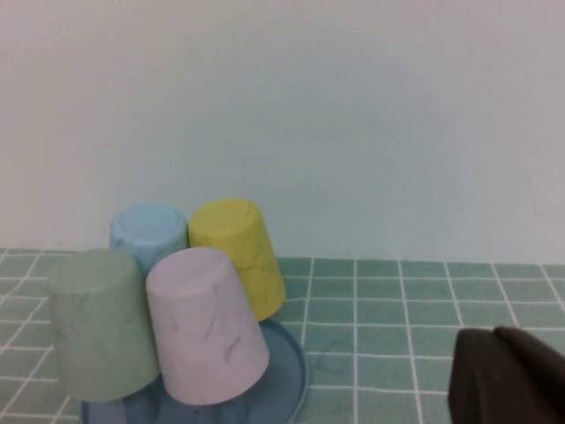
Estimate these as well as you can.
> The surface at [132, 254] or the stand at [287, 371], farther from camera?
stand at [287, 371]
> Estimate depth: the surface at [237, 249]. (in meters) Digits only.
0.383
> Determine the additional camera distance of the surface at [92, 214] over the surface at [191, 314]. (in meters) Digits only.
0.286
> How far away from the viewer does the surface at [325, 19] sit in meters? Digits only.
0.470
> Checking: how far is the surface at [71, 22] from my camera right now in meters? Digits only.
0.505
